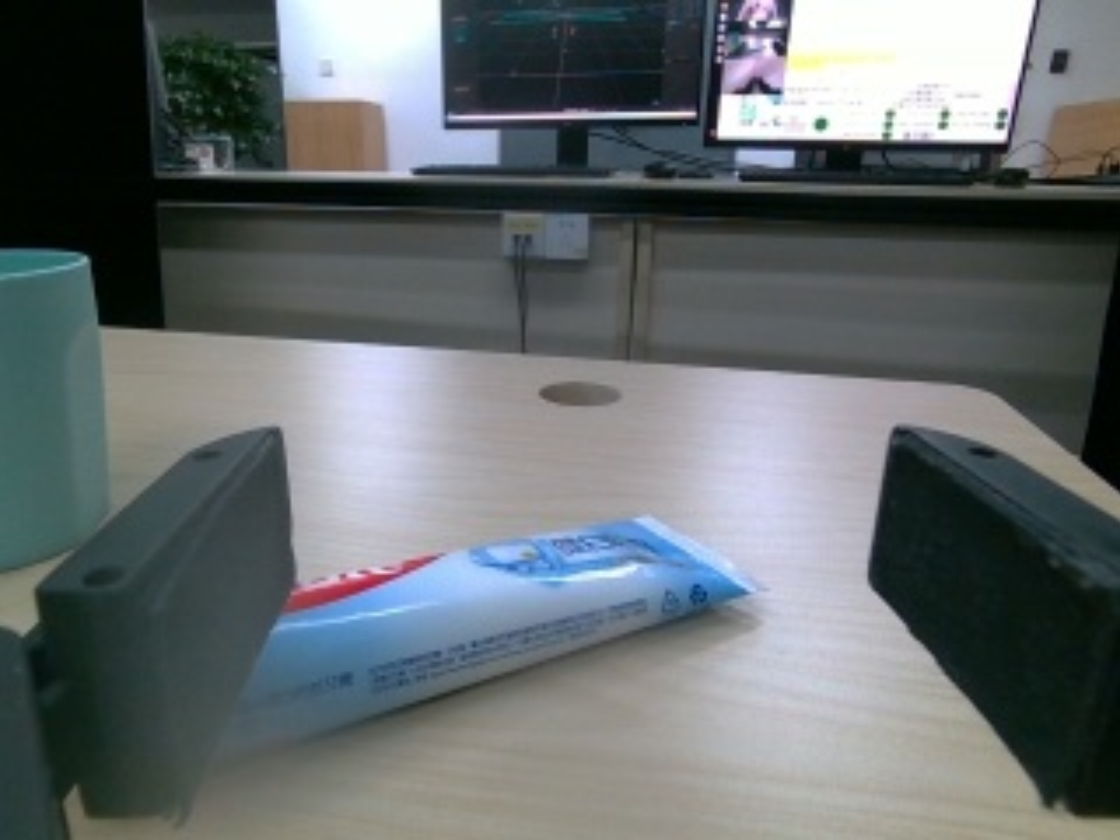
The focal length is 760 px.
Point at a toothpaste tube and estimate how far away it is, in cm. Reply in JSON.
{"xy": [400, 631], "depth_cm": 19.0}
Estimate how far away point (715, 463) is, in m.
0.358
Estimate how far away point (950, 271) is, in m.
1.366
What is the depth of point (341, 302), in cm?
160.0
